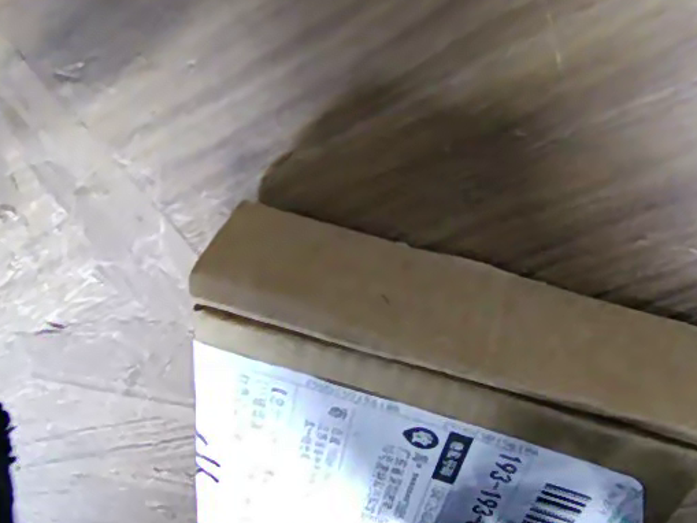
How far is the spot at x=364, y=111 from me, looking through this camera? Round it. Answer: 15cm
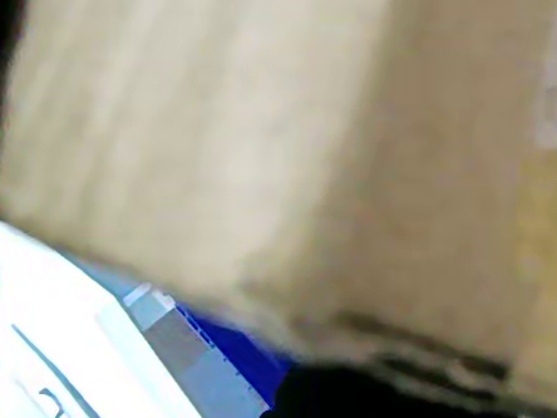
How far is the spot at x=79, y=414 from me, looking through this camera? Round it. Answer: 37cm
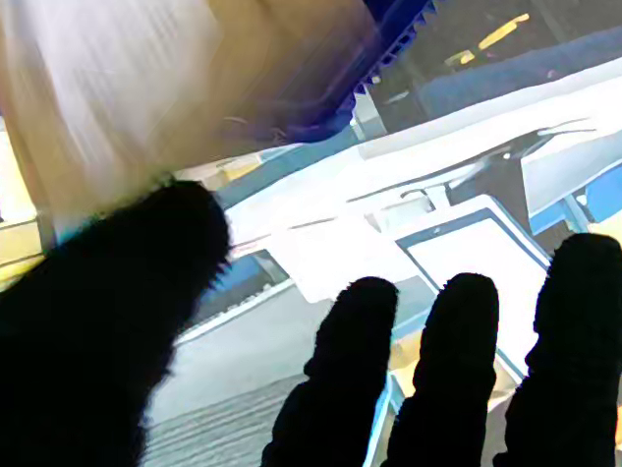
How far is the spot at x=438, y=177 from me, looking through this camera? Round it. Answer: 36cm
